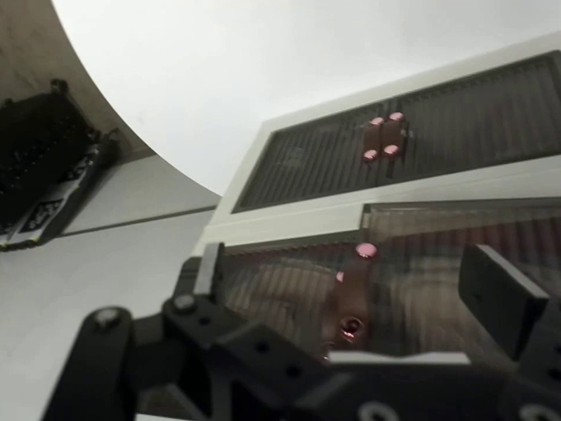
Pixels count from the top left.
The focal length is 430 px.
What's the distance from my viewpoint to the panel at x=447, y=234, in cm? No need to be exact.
39 centimetres
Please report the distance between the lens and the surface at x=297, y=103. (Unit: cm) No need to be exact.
73 centimetres
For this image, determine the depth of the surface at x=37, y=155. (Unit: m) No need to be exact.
2.07 metres
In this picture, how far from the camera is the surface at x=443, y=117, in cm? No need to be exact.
54 centimetres
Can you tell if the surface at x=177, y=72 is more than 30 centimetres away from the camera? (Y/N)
Y
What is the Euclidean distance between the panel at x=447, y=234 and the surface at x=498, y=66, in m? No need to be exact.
0.30 metres
